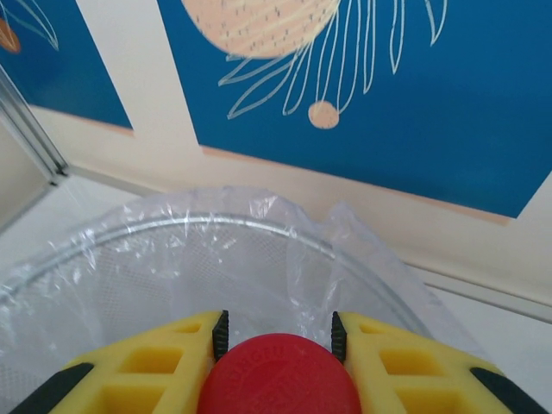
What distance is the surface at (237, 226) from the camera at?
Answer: About 19.8 cm
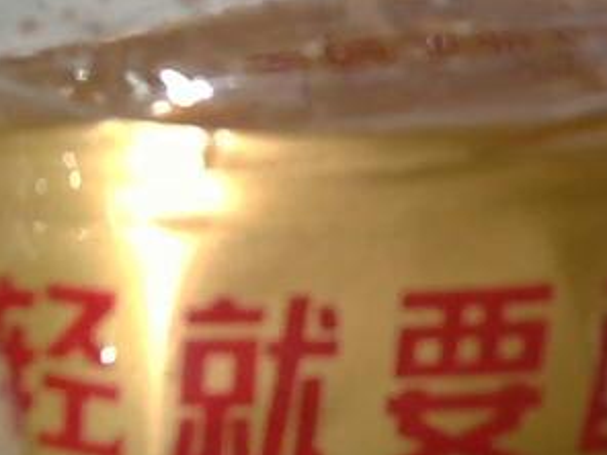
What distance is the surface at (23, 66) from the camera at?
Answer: About 8.9 cm
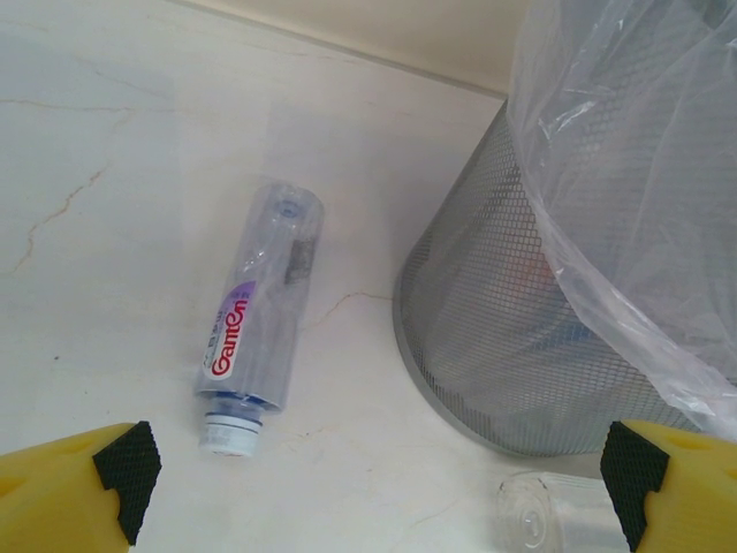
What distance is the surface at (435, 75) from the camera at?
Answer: About 53.7 cm
